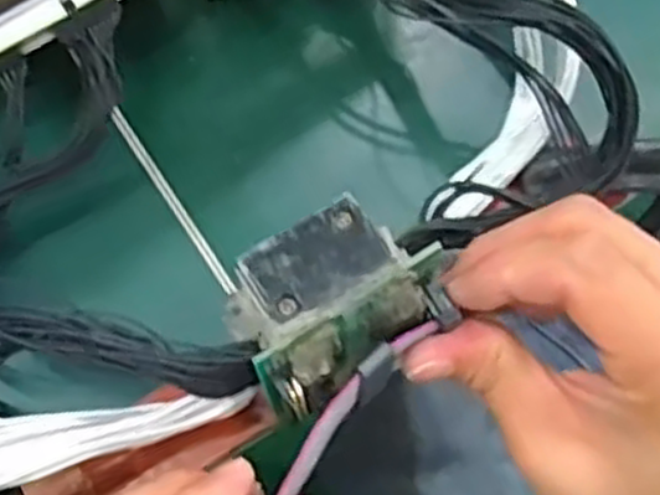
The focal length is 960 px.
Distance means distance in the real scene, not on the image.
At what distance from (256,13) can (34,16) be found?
0.10 m

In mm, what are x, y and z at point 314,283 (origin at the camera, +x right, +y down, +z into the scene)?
(-4, 10, 272)

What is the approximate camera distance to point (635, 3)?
0.40m

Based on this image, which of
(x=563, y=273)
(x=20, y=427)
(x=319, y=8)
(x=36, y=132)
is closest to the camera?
(x=563, y=273)

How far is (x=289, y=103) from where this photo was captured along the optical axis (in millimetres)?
384

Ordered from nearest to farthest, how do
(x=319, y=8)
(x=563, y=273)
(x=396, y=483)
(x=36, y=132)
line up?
(x=563, y=273)
(x=36, y=132)
(x=319, y=8)
(x=396, y=483)

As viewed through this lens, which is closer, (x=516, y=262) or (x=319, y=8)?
(x=516, y=262)

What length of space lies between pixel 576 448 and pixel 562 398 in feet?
0.05

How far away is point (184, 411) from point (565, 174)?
0.16m

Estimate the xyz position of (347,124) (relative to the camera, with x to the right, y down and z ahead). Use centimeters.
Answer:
(0.7, -4.9, 38.0)

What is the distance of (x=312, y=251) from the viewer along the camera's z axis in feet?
0.90

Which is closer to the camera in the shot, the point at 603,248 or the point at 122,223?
the point at 603,248

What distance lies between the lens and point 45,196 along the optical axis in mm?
355

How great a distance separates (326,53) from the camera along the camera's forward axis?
0.39 metres

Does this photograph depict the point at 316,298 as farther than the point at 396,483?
No

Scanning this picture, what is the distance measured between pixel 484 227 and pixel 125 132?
150 millimetres

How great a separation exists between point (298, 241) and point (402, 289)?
0.04 metres

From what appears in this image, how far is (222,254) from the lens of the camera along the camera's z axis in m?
0.36

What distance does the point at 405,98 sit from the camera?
38.3cm

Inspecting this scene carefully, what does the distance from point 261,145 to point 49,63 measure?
0.09 meters

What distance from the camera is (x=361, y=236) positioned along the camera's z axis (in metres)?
0.28

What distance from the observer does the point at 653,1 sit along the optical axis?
1.317 feet

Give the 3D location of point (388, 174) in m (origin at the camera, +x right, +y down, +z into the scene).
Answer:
(0.023, -0.028, 0.370)
